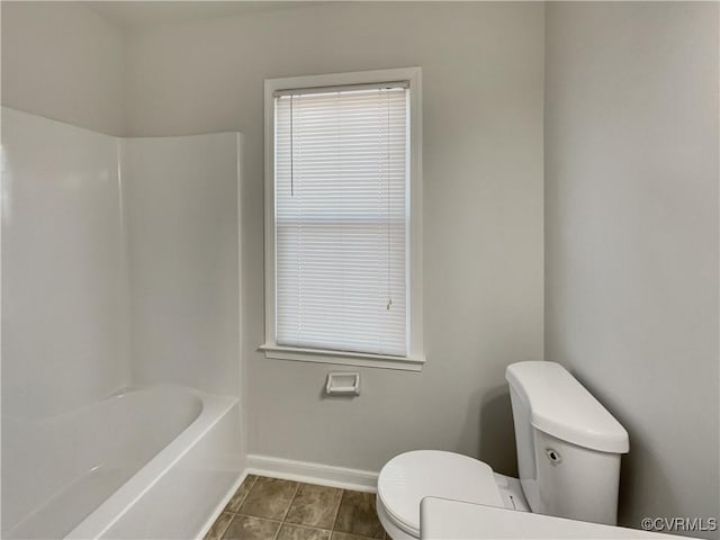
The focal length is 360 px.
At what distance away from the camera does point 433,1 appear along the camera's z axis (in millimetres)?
1749

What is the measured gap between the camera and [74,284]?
182cm

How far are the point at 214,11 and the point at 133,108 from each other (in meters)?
0.74

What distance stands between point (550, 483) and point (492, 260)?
97cm

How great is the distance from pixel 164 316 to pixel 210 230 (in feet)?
1.95

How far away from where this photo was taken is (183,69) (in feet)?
6.77

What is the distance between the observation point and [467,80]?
1732 mm

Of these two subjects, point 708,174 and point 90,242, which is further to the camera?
point 90,242

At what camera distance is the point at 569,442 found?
1.00 metres

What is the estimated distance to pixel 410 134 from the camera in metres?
1.79

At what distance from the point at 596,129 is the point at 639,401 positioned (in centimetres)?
87

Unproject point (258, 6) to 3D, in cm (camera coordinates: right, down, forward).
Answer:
(-54, -140, 190)

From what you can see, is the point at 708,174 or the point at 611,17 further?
the point at 611,17

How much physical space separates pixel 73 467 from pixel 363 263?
1738 mm

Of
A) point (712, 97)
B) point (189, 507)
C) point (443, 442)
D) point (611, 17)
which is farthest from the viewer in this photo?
point (443, 442)

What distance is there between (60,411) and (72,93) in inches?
63.3

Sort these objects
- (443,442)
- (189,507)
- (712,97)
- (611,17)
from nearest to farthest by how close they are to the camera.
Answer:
(712,97), (611,17), (189,507), (443,442)

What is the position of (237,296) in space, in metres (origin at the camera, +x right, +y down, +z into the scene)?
(-0.68, 0.15, 1.98)

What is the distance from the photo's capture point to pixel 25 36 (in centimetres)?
164

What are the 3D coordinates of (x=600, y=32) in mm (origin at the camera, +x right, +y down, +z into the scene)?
(792, -785, 1182)

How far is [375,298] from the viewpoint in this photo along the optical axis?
189 centimetres

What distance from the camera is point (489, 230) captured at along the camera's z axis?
175 cm

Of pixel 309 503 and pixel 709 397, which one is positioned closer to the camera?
pixel 709 397
